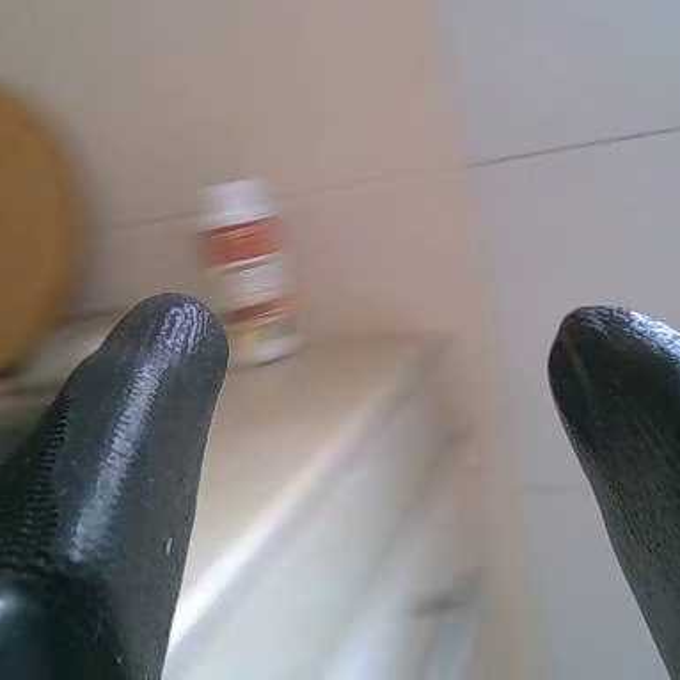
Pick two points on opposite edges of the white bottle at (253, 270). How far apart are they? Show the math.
Real span: about 6.2 cm
Edges: (211, 279), (284, 265)
Span in the image = sqrt((284 - 211)^2 + (279 - 265)^2) = 74 px
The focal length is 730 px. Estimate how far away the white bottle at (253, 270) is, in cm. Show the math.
Depth = focal length * real span / span in the image = 730 * 6.2 / 74 = 61.2 cm
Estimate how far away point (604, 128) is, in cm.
48.1
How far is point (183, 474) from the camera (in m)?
0.079
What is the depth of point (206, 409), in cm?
9.3
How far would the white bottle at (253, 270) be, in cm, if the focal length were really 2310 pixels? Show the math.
Depth = focal length * real span / span in the image = 2310 * 6.2 / 74 = 193.5 cm
